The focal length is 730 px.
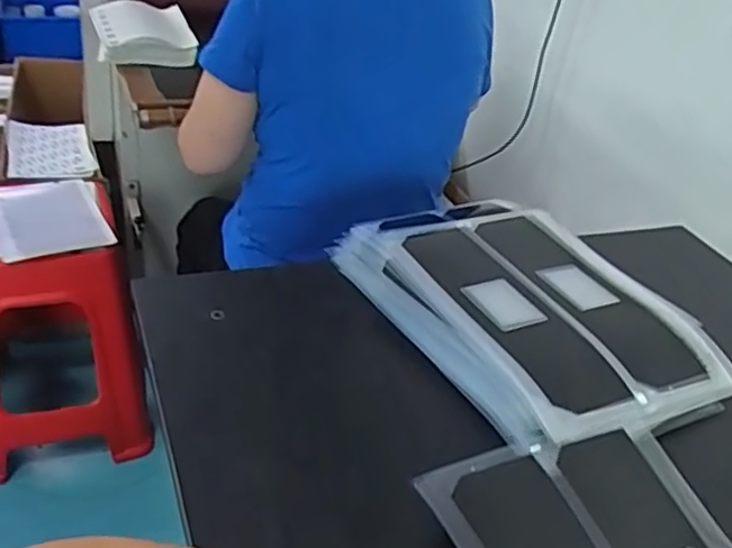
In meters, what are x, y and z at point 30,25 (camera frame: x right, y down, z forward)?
(-1.169, -0.870, 2.506)

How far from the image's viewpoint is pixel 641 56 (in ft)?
4.77

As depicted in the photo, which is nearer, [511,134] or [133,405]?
[133,405]

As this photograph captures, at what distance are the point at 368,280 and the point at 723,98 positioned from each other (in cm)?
102.2

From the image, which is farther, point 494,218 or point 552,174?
point 552,174

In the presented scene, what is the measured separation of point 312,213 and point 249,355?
38.6cm

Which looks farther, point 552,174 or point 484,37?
point 552,174

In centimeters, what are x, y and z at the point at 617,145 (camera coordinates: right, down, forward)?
(53.6, -27.4, 159.2)

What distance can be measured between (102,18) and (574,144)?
1.01 meters

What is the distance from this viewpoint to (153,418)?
1.40 metres

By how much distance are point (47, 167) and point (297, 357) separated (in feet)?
3.57

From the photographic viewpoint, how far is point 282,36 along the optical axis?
90.5 centimetres

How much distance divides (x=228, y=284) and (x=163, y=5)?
0.89m

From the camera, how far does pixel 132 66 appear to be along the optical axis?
4.282ft

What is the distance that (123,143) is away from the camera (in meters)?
1.51

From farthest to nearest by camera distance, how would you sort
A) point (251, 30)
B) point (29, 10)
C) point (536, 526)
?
point (29, 10), point (251, 30), point (536, 526)

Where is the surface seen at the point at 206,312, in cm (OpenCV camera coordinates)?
(-14.6, 3.5, 66.3)

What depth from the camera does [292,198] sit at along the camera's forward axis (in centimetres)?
97.6

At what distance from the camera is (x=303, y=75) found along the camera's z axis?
975mm

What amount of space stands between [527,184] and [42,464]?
1205 mm

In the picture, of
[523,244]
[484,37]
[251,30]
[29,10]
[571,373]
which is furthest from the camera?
[29,10]

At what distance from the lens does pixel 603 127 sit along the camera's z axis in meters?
1.59

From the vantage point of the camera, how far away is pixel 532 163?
5.599 feet
